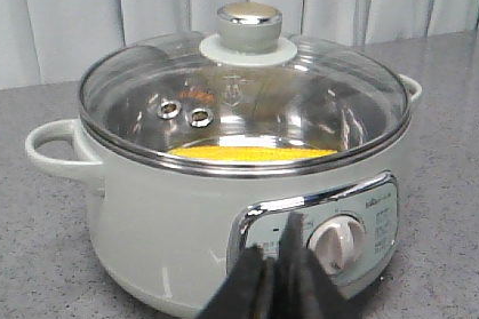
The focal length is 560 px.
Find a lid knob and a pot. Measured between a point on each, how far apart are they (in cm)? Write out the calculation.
Lid knob: pixel (250, 25), depth ~ 37.3 cm
Pot: pixel (212, 188), depth ~ 31.9 cm
Offset in the image plane ~ 10.7 cm
Depth offset = 37.3 - 31.9 = 5.4 cm
Distance = sqrt(offset in the image plane**2 + depth offset**2) = sqrt(10.7**2 + 5.4**2) = 12.0 cm
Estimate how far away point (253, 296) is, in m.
0.10
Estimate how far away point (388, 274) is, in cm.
44.7
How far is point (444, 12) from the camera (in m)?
1.03
